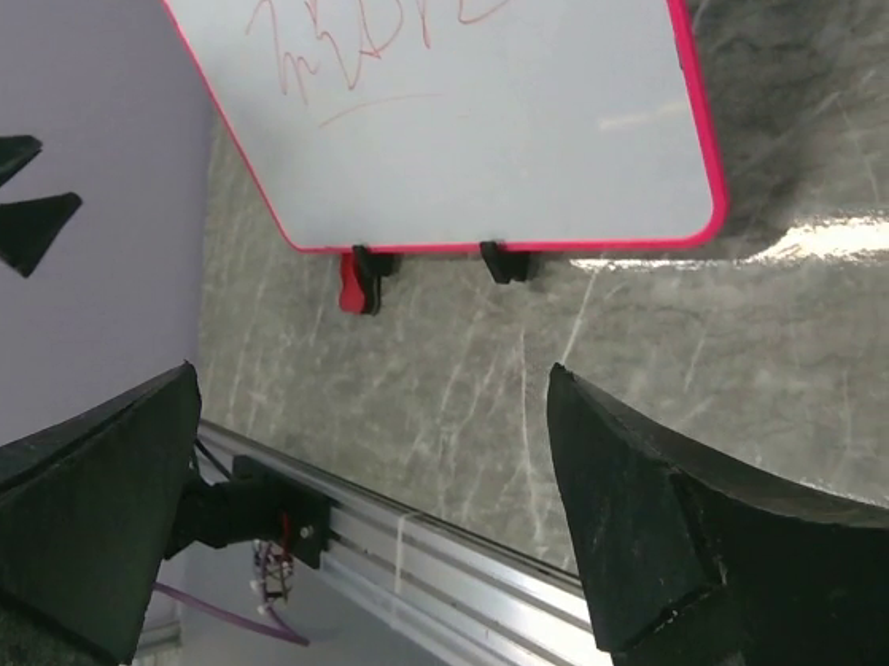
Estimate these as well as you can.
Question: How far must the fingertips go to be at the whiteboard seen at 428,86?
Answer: About 269 mm from the whiteboard seen at 428,86.

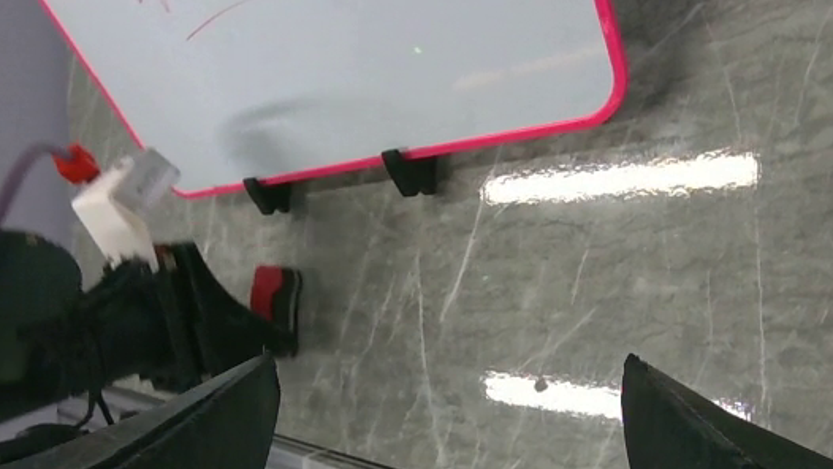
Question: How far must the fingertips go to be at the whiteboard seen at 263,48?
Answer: About 305 mm from the whiteboard seen at 263,48.

